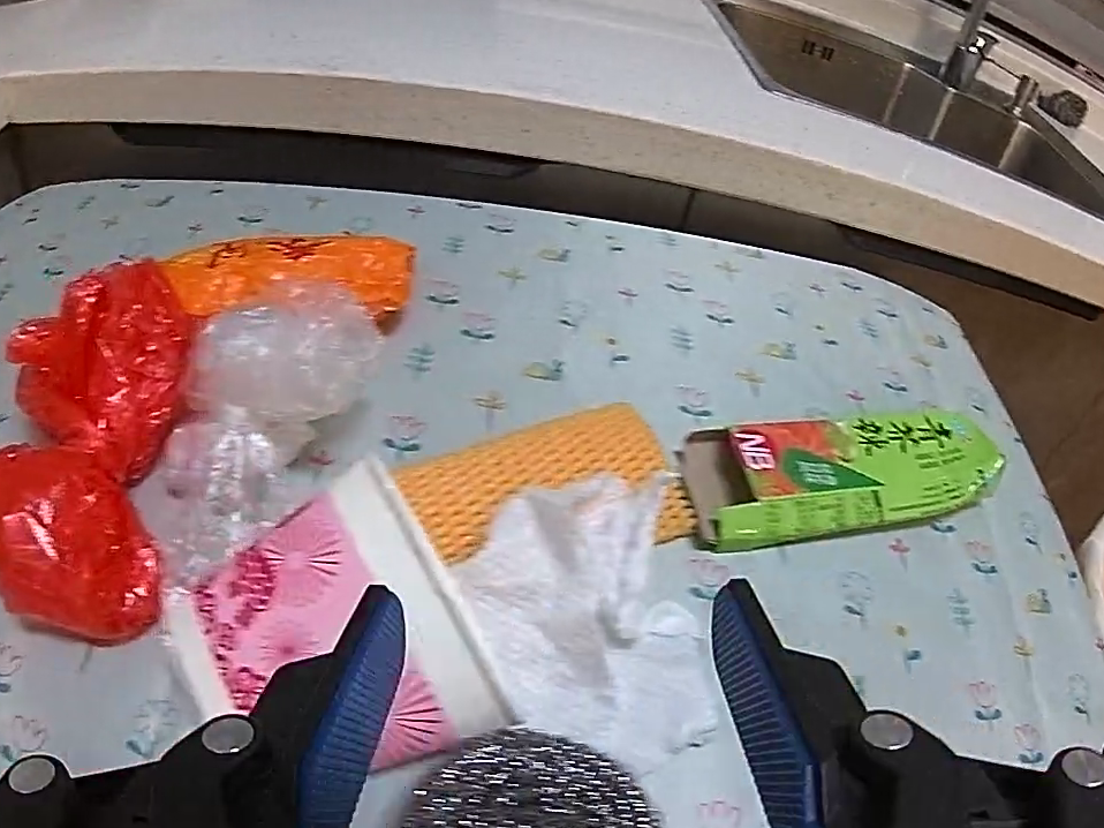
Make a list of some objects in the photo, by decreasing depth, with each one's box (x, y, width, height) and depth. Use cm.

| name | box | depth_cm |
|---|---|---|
| orange plastic wrapper | [160, 235, 255, 94] | 29.4 |
| green cardboard box | [680, 409, 325, 142] | 28.4 |
| yellow sponge cloth | [392, 402, 302, 163] | 25.2 |
| clear plastic bag | [160, 281, 223, 308] | 23.4 |
| red plastic bag | [6, 261, 188, 222] | 22.7 |
| white crumpled tissue | [451, 474, 266, 301] | 22.3 |

